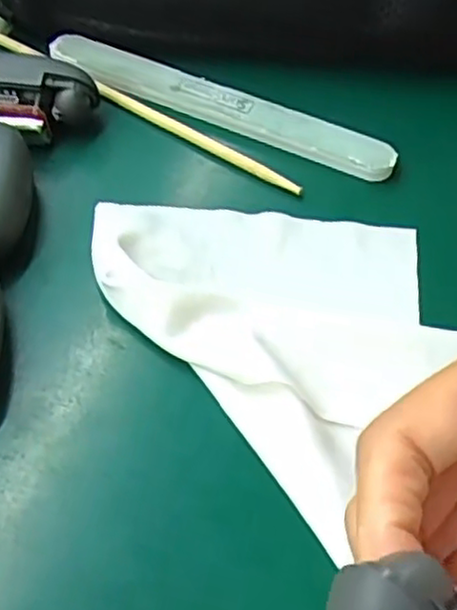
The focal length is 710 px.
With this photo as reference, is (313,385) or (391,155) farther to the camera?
(391,155)

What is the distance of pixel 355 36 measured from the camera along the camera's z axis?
13.42 inches

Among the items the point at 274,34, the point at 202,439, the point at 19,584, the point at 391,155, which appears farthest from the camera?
the point at 274,34

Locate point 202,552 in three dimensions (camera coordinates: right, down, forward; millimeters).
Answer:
(-8, 75, 215)

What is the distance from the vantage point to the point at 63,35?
1.141 ft

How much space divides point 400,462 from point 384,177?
18.4 centimetres

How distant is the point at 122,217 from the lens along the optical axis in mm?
290

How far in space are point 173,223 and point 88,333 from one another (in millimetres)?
61

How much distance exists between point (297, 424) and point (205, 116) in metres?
0.163

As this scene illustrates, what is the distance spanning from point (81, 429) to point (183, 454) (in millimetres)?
36

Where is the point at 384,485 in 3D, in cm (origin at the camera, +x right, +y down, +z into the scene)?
(3.4, 3.9, 15.3)

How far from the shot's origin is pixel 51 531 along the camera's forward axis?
0.718ft

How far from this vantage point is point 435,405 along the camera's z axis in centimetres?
16.2

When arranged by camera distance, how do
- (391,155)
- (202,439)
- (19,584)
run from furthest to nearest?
(391,155) → (202,439) → (19,584)

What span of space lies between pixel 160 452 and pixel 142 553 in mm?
34

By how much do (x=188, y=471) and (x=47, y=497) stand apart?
0.045 meters

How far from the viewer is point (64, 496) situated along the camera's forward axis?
225 mm

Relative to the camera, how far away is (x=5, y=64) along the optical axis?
31.3 cm

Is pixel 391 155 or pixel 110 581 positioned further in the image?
pixel 391 155

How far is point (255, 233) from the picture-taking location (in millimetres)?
293

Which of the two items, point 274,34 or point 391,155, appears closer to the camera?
point 391,155

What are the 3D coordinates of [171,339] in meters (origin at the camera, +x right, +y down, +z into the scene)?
(-0.020, 0.012, 0.255)

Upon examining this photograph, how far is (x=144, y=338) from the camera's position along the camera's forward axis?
26.0 centimetres
